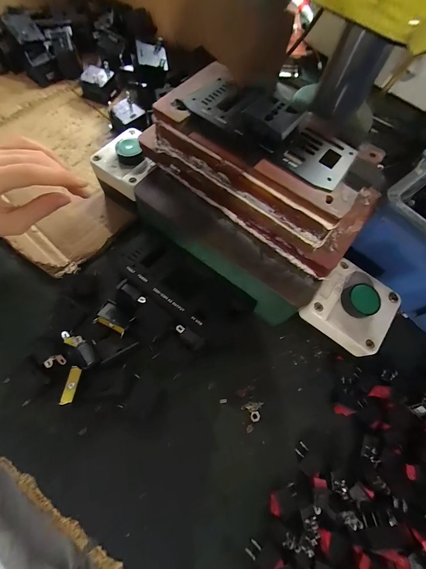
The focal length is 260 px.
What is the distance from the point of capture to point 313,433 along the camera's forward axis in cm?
23.4

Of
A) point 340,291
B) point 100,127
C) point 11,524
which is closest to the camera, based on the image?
point 340,291

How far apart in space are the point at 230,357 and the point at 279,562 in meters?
0.152

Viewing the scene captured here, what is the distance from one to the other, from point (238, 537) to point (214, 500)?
3.0 centimetres

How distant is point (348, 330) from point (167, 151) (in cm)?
22.7

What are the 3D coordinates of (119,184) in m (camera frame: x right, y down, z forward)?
(-0.096, -0.103, 0.264)

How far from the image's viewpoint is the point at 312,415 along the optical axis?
0.794 ft

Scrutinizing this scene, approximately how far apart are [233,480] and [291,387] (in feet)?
0.313

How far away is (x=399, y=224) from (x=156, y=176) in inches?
9.03

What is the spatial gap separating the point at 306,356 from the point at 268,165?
0.612 ft

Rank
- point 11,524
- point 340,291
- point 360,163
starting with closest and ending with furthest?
point 360,163
point 340,291
point 11,524

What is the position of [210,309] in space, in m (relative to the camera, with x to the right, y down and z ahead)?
(-0.003, 0.024, 0.248)

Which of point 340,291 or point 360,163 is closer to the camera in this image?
point 360,163

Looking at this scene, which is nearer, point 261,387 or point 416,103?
point 261,387

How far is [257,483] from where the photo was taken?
217mm

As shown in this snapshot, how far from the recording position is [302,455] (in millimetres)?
224

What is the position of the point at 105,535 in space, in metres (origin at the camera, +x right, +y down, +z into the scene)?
(-0.084, 0.195, 0.201)

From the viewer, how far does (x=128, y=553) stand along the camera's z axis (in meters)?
0.199

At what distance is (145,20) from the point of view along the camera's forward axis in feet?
1.253

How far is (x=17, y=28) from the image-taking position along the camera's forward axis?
0.317 m

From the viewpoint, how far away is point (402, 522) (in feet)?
0.664

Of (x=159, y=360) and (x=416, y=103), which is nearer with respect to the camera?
(x=159, y=360)

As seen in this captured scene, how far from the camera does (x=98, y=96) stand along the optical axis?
0.353 metres
